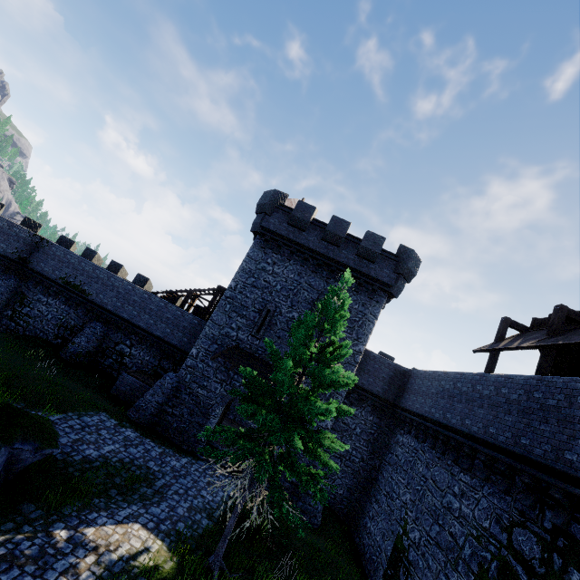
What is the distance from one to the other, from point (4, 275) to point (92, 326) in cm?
864

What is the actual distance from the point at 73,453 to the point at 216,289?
13857 mm

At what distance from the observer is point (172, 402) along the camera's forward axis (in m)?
17.4

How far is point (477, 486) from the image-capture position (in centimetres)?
1048

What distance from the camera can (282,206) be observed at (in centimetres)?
2039

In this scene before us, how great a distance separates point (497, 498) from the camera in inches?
372

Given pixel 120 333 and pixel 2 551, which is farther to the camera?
pixel 120 333

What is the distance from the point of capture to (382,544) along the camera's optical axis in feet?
47.3

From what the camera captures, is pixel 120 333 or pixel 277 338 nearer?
pixel 277 338

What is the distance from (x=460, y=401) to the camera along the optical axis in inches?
506

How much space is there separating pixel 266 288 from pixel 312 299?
3098 millimetres

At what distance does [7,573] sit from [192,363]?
39.3 feet

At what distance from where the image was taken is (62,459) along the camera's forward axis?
10.8 meters

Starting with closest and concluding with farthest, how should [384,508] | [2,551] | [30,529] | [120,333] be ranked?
[2,551]
[30,529]
[384,508]
[120,333]

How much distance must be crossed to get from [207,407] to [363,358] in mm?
10898

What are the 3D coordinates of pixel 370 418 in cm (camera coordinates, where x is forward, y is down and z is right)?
(2002, 885, 554)

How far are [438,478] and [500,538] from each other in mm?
4066

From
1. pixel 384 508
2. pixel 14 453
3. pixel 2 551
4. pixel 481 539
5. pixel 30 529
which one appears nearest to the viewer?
pixel 2 551

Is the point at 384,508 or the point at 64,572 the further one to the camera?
the point at 384,508

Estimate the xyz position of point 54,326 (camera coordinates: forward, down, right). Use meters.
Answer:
(22.52, 2.85, -18.26)

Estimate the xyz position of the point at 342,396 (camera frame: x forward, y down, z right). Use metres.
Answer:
(17.70, 6.50, 3.18)

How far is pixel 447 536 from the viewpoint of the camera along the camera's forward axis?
10734 millimetres

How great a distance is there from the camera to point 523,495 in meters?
8.67
